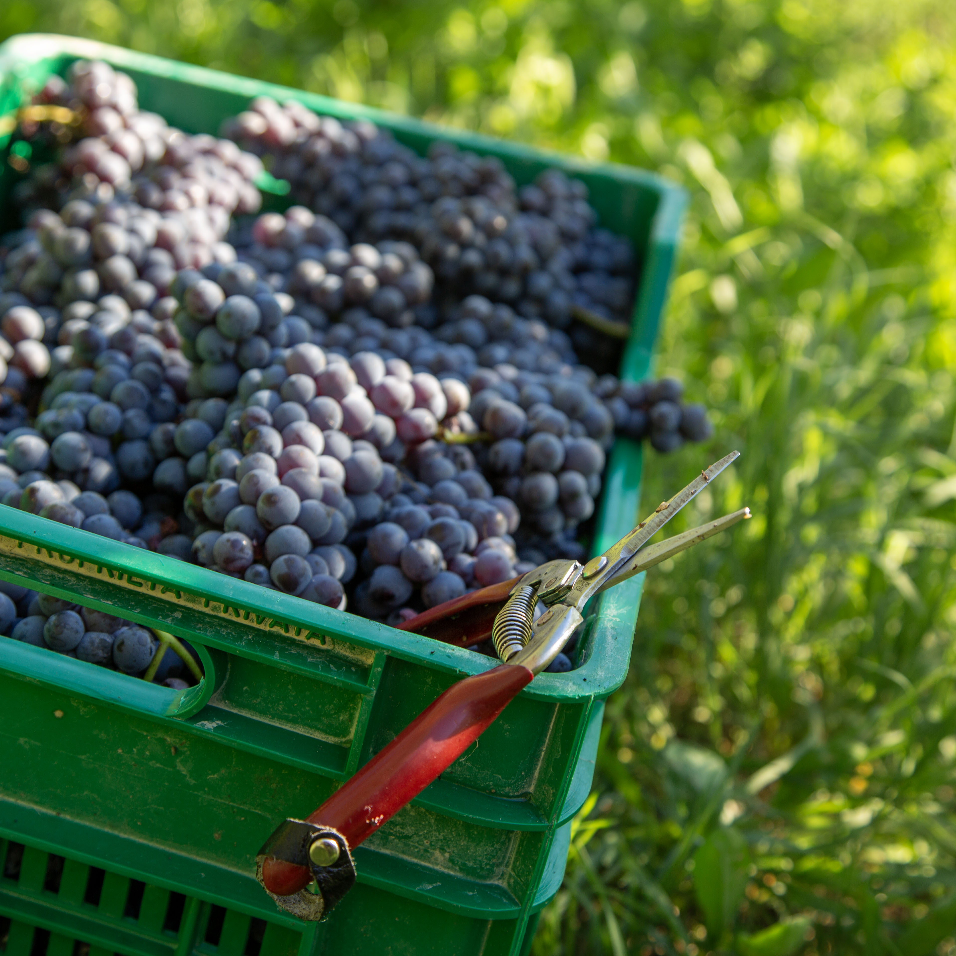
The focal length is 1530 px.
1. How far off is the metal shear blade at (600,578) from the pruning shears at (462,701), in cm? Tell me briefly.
Around 8.1 cm.
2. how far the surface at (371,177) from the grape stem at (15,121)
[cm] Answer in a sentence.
The distance is about 17.3 cm.
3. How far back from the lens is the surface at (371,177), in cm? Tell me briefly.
77.7 cm, roughly.
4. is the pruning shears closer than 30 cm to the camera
No
